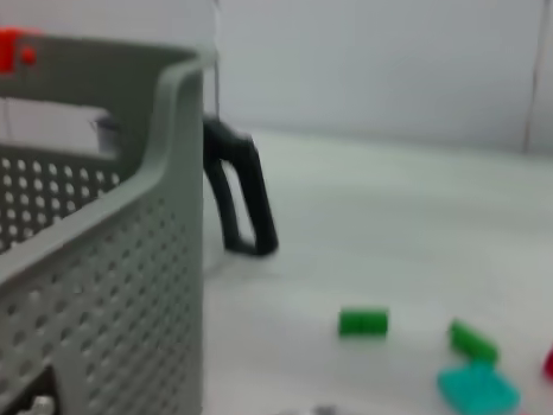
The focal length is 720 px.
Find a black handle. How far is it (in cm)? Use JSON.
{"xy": [223, 146], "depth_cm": 49.9}
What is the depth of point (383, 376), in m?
0.423
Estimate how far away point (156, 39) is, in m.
0.772
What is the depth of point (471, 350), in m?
0.438
